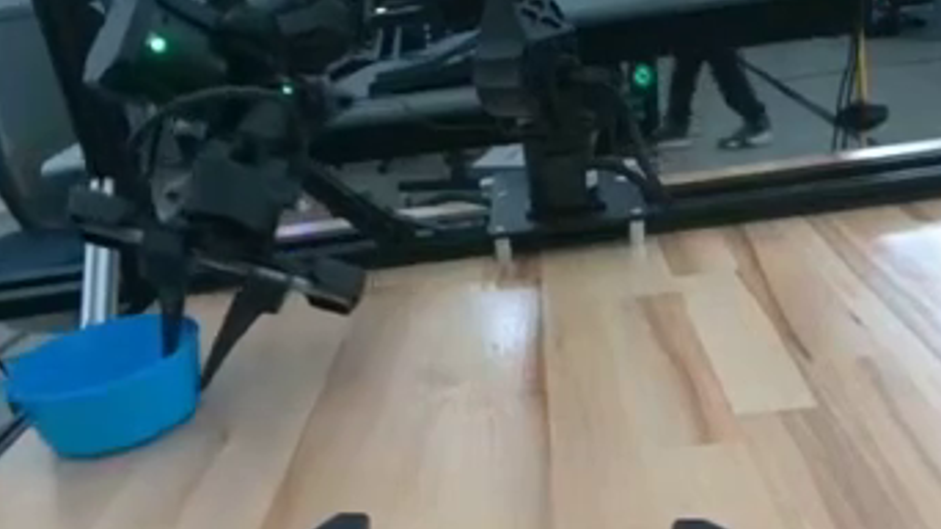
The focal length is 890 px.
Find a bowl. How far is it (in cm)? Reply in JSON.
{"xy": [116, 389], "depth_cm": 50.1}
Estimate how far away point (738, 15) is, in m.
1.008
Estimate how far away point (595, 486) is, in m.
0.421
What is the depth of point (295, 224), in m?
0.925
